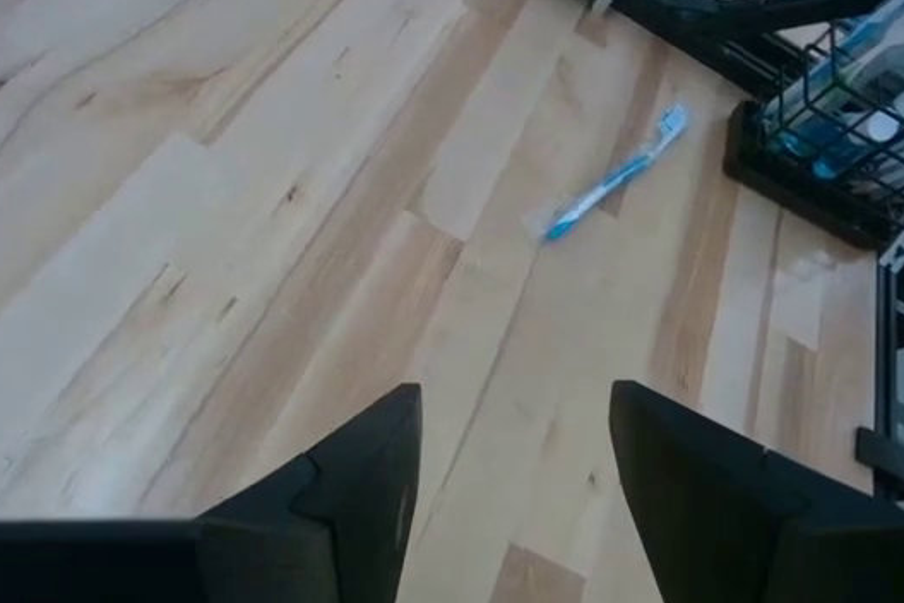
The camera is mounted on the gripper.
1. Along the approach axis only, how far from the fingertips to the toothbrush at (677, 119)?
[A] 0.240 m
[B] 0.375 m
B
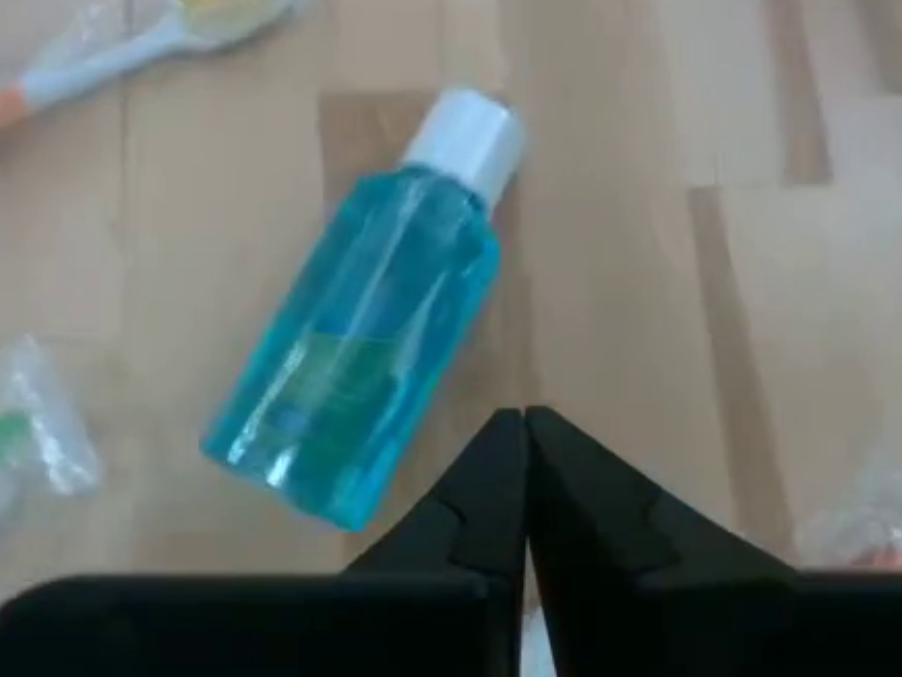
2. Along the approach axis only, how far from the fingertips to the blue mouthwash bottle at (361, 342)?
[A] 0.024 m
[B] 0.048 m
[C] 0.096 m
A
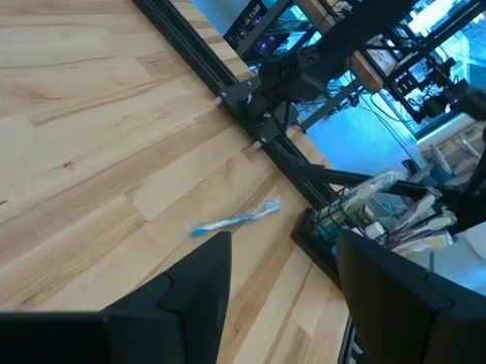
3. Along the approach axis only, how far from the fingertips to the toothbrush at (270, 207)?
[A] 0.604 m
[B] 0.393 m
B
